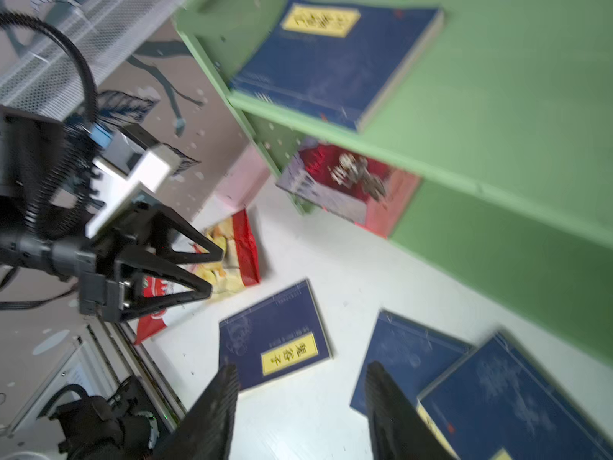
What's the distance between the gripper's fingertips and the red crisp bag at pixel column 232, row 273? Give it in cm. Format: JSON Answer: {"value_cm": 40.3}
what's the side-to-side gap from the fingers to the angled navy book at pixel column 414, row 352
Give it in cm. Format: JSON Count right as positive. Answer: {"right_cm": 15.2}
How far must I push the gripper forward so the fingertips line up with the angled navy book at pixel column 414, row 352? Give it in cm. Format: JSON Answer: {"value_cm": 18.2}
